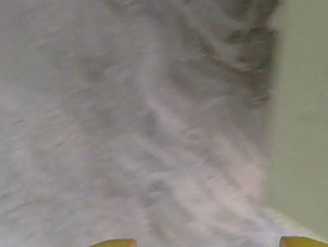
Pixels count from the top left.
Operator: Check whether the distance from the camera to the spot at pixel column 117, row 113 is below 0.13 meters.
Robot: no
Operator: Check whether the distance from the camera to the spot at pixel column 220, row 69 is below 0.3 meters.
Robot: yes
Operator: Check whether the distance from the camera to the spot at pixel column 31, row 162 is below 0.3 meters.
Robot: yes
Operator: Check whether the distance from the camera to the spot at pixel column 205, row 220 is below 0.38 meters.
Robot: yes
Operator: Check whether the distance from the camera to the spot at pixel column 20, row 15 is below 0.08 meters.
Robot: no
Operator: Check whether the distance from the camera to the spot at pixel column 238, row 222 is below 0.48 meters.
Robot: yes
